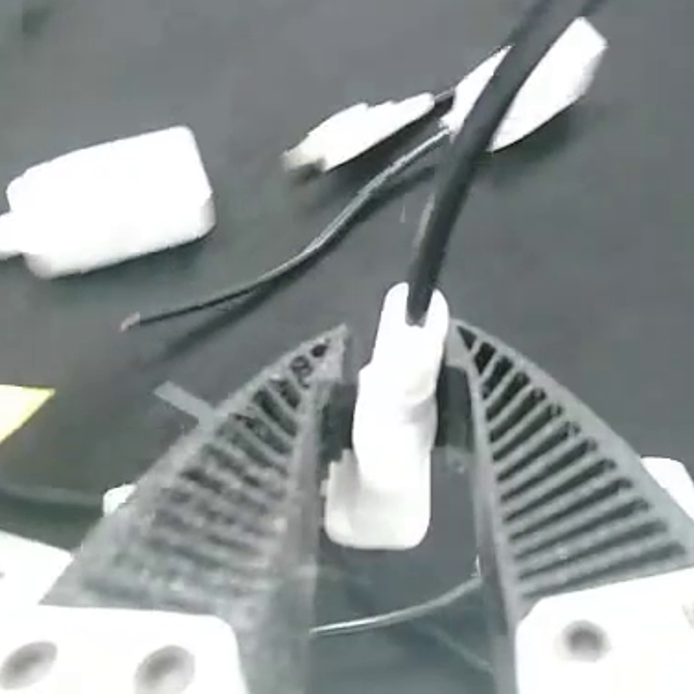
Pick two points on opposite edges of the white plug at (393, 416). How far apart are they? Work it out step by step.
Actual size ≈ 1.2 cm
Edge pixels: (354, 413), (436, 421)
Apparent size = √((436 − 354)² + (421 − 413)²) = 82 px
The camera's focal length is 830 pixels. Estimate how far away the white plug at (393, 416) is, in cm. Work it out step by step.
Depth = focal length × actual size ÷ apparent size = 830 × 1.2 ÷ 82 = 12.1 cm
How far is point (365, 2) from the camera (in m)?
0.341
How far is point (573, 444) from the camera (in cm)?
10.1
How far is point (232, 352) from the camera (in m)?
0.252
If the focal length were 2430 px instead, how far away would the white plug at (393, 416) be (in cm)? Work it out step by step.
Depth = focal length × actual size ÷ apparent size = 2430 × 1.2 ÷ 82 = 35.6 cm
